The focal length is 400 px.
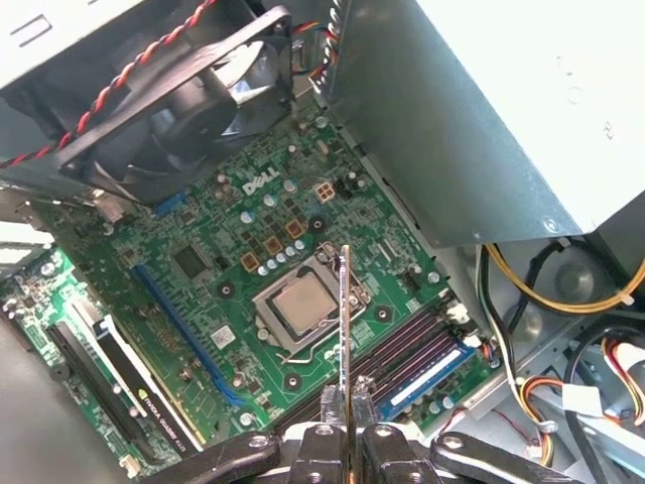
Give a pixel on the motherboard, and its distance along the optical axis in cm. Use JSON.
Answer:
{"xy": [203, 253], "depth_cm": 26.6}

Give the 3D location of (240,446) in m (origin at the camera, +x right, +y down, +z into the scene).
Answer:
(-0.019, 0.046, 0.091)

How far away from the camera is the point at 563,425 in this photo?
23.7 centimetres

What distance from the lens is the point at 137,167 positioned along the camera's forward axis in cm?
17.9

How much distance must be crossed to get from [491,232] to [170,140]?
0.506 feet

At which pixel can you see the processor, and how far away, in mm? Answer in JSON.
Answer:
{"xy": [297, 308], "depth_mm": 264}

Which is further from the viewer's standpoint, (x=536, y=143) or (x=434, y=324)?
(x=434, y=324)

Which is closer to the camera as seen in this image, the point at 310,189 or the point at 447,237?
the point at 447,237

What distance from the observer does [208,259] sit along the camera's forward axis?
0.266 m

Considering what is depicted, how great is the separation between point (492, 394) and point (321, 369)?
0.406ft

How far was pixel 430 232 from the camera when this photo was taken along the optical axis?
272mm

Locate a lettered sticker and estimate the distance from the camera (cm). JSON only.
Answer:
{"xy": [152, 408], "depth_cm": 19.2}

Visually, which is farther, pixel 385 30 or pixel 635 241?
pixel 635 241

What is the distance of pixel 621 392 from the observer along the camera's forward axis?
27.2 cm

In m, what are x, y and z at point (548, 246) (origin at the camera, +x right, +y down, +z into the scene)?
(0.169, -0.001, 0.294)

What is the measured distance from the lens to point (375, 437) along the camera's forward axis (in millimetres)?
100

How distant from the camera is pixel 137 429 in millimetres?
251

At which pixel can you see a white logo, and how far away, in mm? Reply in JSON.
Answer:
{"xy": [260, 184], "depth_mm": 271}

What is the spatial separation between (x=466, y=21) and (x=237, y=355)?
224 millimetres

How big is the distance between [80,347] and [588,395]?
29.5cm

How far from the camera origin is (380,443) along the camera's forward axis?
9.6cm
